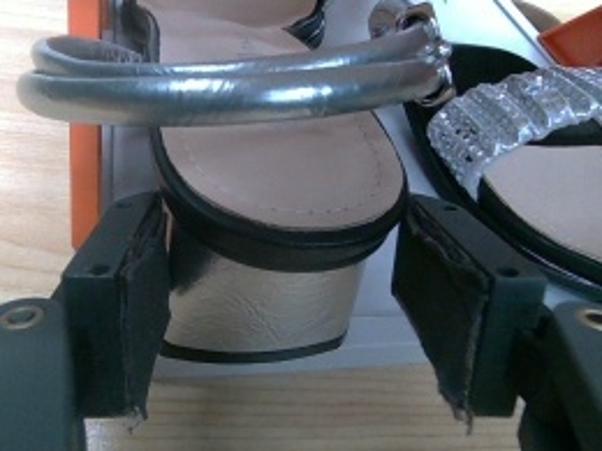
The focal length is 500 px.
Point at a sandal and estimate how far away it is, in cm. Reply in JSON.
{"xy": [285, 190], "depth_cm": 9.4}
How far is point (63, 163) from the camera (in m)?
0.167
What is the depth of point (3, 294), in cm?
13.4
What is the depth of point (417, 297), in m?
0.095
